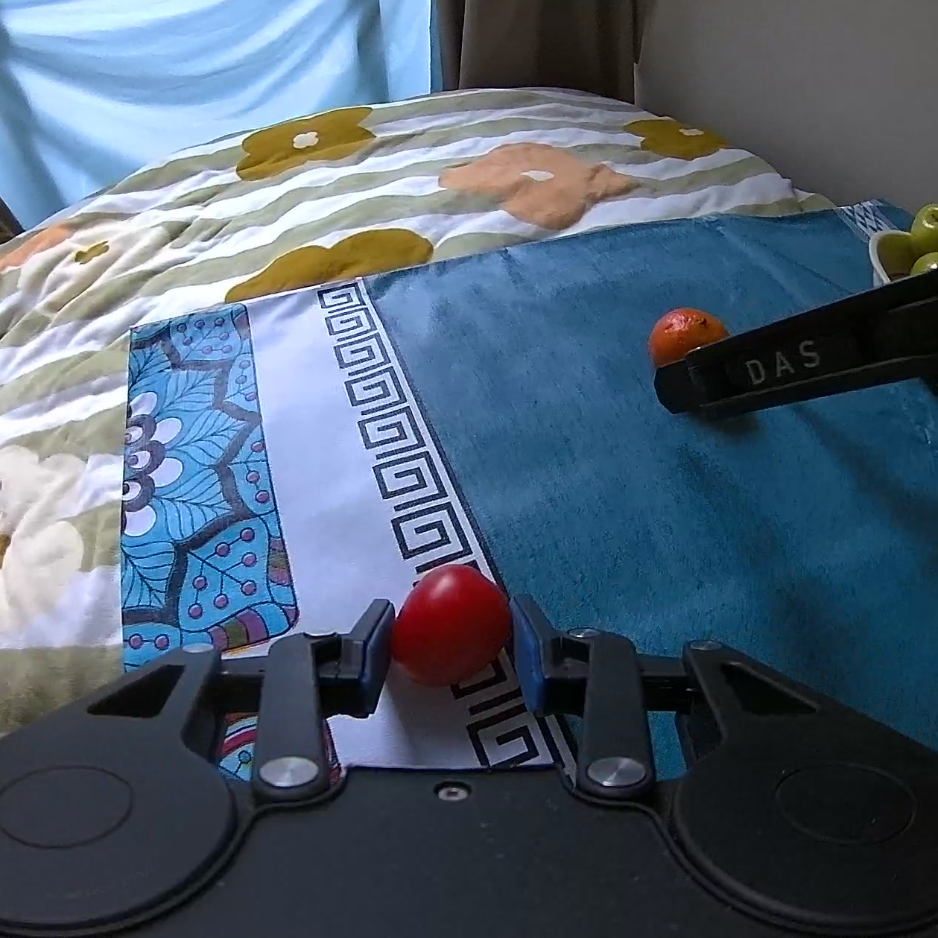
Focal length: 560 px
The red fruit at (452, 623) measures 32mm across.
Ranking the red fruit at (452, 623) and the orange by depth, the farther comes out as the orange.
